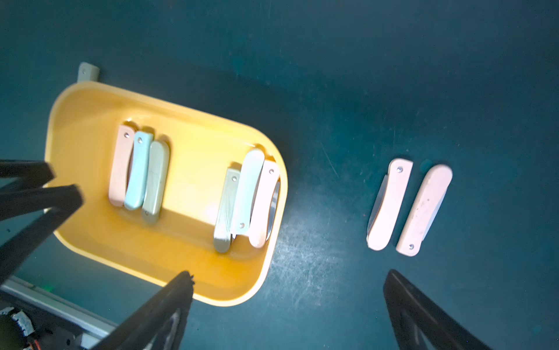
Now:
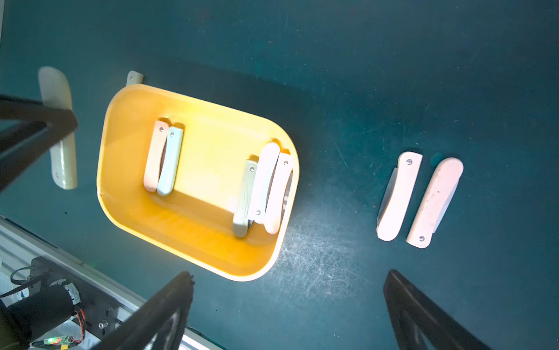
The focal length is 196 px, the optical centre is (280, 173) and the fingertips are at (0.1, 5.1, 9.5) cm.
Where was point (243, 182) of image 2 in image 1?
[224, 193]
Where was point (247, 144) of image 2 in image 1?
[228, 150]
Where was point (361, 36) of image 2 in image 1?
[350, 34]
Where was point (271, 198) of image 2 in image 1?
[255, 210]
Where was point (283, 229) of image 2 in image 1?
[271, 244]
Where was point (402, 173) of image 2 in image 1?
[393, 180]
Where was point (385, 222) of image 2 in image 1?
[375, 231]
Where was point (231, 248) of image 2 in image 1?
[211, 267]
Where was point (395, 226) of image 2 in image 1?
[385, 235]
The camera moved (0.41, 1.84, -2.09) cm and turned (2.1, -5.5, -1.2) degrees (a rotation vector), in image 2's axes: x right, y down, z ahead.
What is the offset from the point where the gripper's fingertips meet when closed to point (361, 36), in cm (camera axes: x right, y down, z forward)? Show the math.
Match in image 1: (350, 34)
Lens distortion: small
With the camera's turn undone = (350, 34) rotated by (-2.1, 5.5, 1.2) degrees = (373, 41)
Shift in x = 373 − 361 = 12 px
Pixels from centre = 373 − 280 = 93 px
Depth = (focal length × move right − pixels from centre × move ahead) / shift = (196 × 0.41 − 93 × (-2.09)) / 12 = (80.36 − (-194.37)) / 12 = 274.73 / 12 = 22.9 cm
Right of the camera ≈ 9.4 cm
Down from the camera ≈ -15.0 cm
Offset = (right, down, depth) − fingertips = (9.4, -15.0, 22.9) − (0.1, 5.1, 9.5) = (9.3, -20.1, 13.4) cm
Would the fingertips close on that exact spot? no
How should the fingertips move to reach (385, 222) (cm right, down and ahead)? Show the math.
Match in image 1: (375, 231)
Lens distortion: small
With the camera's turn undone = (375, 231) rotated by (-2.1, 5.5, 1.2) degrees = (399, 245)
Shift in y = 245 − 222 = 23 px
Pixels from centre = 245 − 173 = 72 px
Depth = (focal length × move down − pixels from centre × move ahead) / shift = (196 × 1.84 − 72 × (-2.09)) / 23 = (360.64 − (-150.48)) / 23 = 511.12 / 23 = 22.2 cm
Right of the camera ≈ 11.9 cm
Down from the camera ≈ 5.2 cm
Offset = (right, down, depth) − fingertips = (11.9, 5.2, 22.2) − (0.1, 5.1, 9.5) = (11.8, 0.1, 12.7) cm
Would the fingertips close on that exact spot? no
